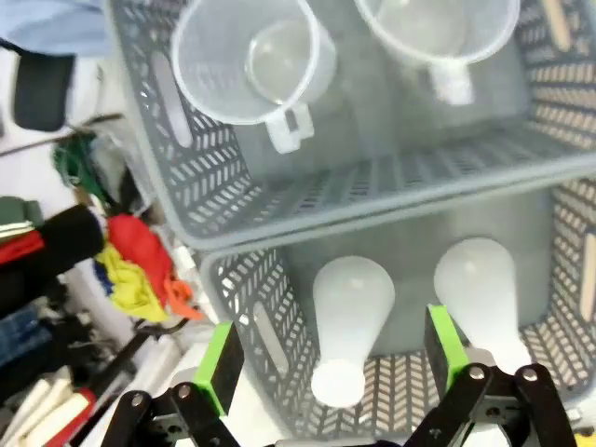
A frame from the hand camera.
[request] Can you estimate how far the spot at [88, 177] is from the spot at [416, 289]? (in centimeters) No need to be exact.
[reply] approx. 143 centimeters
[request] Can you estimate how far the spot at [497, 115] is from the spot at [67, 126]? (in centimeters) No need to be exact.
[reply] approx. 159 centimeters
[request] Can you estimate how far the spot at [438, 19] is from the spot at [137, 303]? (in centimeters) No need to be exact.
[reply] approx. 146 centimeters
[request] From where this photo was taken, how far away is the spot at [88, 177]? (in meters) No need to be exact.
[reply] approx. 1.27 meters
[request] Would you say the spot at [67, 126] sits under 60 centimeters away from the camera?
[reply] no
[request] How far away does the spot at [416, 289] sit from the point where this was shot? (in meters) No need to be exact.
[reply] approx. 0.33 meters
